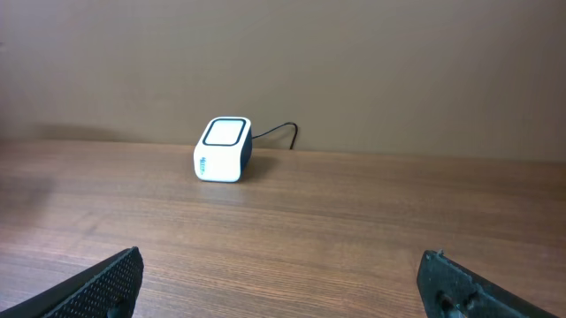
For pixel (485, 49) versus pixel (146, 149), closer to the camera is pixel (485, 49).
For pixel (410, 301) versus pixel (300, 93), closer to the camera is pixel (410, 301).
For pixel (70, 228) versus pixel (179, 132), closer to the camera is pixel (70, 228).
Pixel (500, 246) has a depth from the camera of 0.35 metres.
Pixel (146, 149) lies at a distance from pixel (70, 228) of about 0.29 metres.
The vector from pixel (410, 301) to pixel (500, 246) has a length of 0.16 metres.
